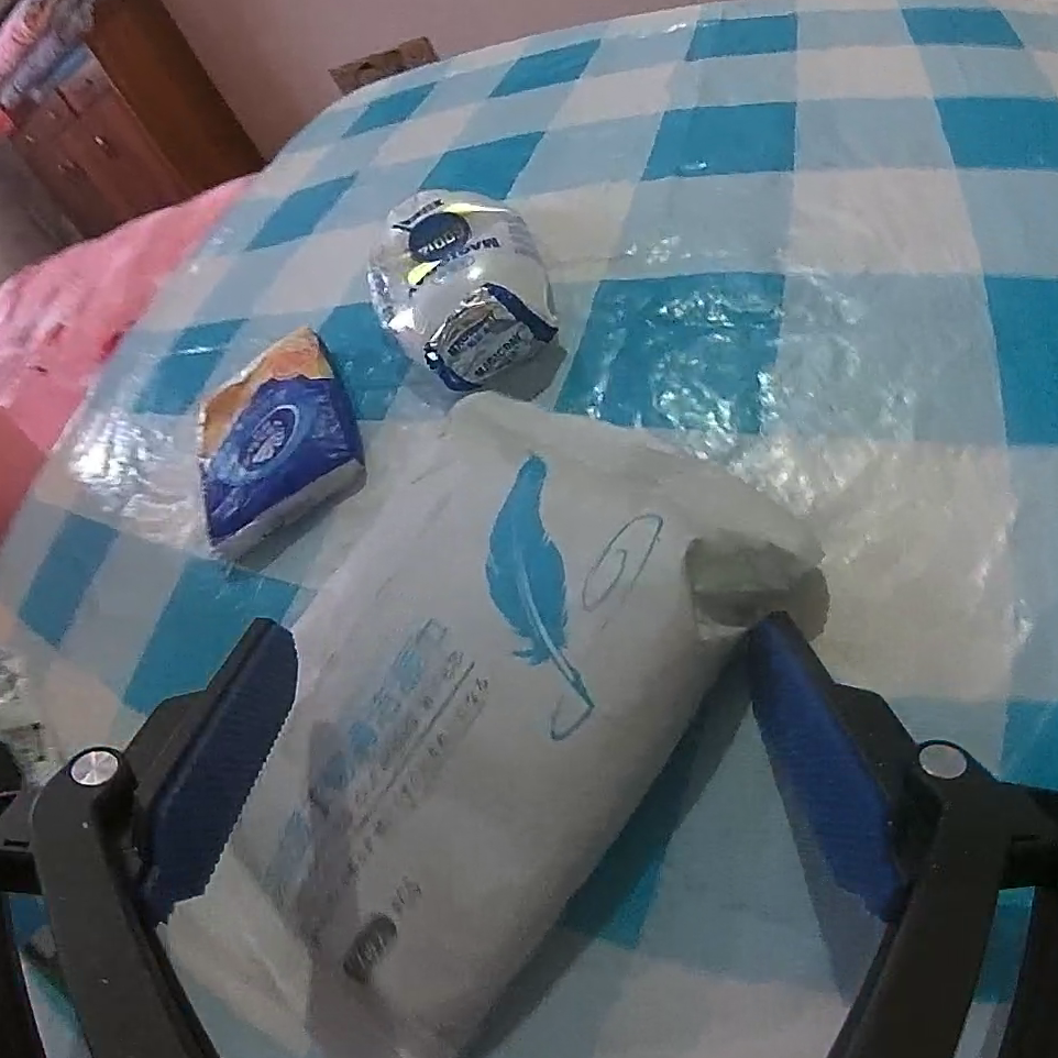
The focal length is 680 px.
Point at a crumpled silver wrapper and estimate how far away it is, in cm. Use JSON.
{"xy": [464, 282], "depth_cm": 18.7}
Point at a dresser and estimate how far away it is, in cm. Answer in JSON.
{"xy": [129, 106], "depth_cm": 152.0}
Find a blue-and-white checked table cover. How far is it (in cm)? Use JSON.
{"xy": [1020, 249], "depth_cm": 14.8}
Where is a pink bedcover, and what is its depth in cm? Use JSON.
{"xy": [85, 315], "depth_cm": 74.8}
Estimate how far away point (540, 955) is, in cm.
9.9
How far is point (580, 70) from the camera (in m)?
0.32
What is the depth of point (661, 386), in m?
0.17
